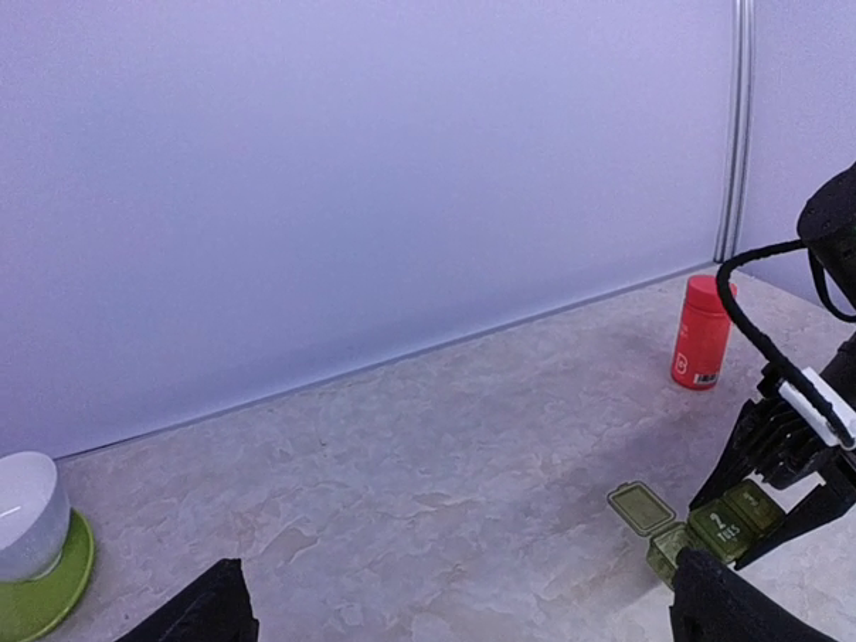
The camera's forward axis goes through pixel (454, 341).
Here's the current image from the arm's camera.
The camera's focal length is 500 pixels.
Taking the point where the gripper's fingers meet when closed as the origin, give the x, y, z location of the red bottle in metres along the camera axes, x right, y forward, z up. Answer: [0.238, 0.349, 0.058]
